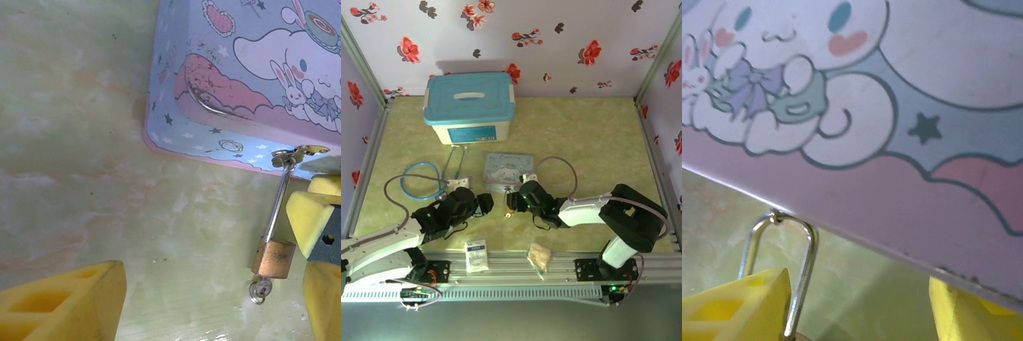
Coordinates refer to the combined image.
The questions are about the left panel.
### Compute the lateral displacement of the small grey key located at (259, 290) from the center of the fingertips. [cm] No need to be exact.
right by 3

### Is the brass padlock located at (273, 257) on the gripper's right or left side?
right

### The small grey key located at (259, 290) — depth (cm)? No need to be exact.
20

